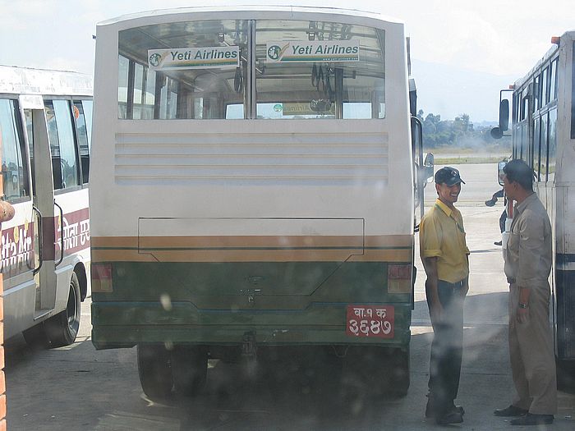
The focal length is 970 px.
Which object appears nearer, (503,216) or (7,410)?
(7,410)

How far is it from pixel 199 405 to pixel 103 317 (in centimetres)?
141

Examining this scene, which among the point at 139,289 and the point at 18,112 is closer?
the point at 139,289

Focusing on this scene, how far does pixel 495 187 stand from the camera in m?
43.5

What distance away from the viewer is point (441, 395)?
731 centimetres

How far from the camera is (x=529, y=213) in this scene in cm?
715

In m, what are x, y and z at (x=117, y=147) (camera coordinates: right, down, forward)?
(-1.27, -0.51, 7.27)

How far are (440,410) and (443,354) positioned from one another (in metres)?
0.45

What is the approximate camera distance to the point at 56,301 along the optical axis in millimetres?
10344

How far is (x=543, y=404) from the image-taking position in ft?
23.9

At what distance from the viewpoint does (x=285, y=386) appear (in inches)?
350

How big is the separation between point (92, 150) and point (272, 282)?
168 cm

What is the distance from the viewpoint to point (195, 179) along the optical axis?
7.20 meters

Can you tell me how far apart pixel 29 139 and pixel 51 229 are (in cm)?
97

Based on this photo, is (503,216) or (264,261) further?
(503,216)

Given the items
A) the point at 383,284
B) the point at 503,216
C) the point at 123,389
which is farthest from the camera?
the point at 503,216

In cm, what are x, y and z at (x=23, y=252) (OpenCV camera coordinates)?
(-258, 36, 946)

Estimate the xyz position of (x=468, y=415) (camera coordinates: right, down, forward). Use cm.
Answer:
(145, 160, 773)

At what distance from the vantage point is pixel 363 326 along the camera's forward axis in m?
7.16

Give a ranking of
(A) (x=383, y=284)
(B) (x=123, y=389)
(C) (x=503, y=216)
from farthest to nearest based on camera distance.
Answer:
(C) (x=503, y=216)
(B) (x=123, y=389)
(A) (x=383, y=284)

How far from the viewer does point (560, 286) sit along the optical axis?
25.2 feet

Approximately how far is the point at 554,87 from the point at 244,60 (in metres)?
2.79

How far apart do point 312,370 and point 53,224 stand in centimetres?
315
